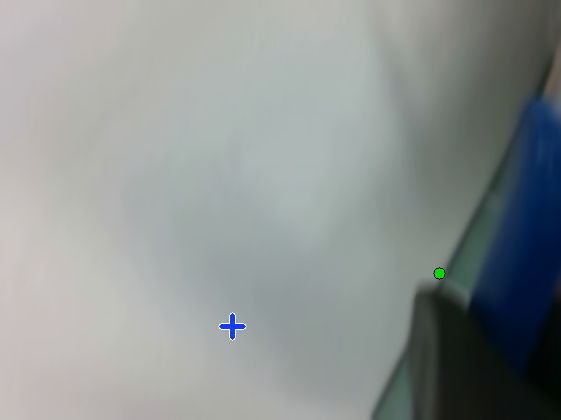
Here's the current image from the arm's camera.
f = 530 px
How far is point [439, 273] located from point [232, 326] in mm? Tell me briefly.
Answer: Best guess: 123 mm.
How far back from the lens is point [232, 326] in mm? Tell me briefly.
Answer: Its depth is about 278 mm.
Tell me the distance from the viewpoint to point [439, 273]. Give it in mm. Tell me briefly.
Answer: About 306 mm.
